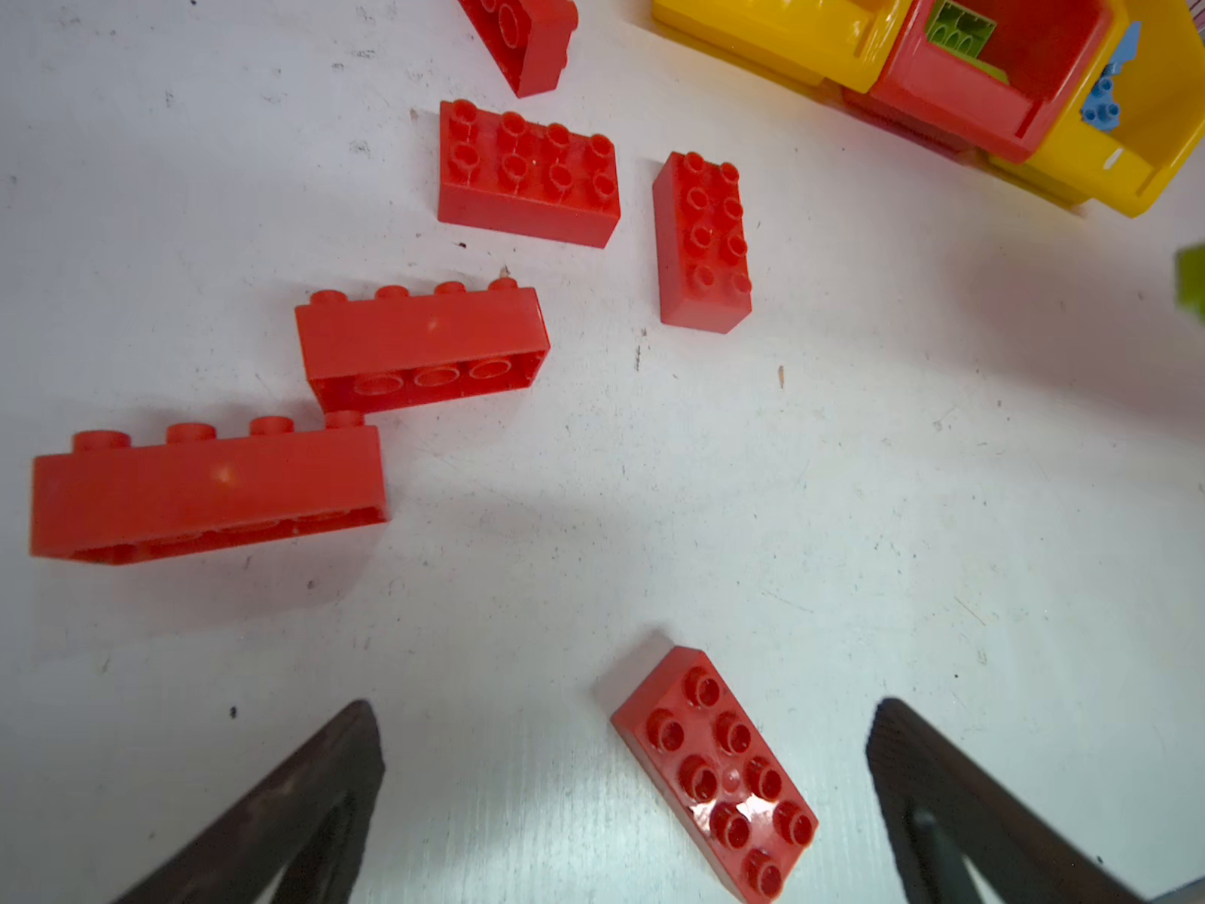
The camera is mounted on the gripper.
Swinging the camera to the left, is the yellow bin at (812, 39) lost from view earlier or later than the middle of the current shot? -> earlier
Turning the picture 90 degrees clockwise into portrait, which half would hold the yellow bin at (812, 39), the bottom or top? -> bottom
